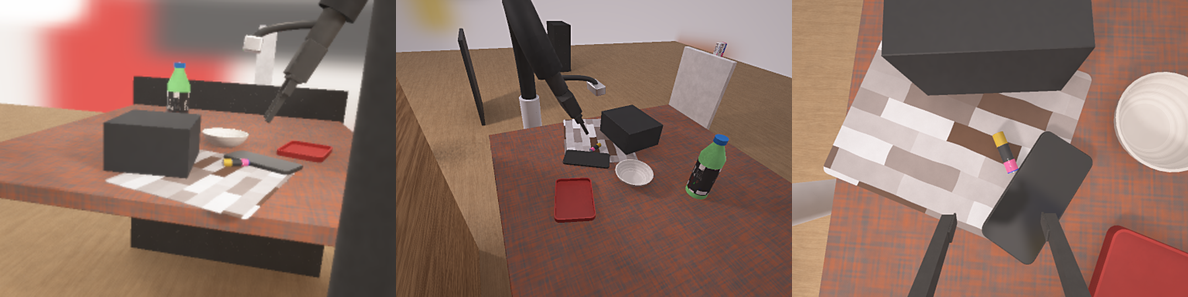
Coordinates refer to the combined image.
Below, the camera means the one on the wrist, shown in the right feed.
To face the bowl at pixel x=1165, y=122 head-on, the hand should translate 8in right and 1in up.
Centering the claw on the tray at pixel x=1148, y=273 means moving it 7in right and 5in down.
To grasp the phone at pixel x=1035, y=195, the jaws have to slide right.
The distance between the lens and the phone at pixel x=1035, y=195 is 8in.
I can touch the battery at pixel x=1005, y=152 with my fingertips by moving 0in right, 0in up and 4in forward.
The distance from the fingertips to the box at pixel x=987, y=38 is 5in.
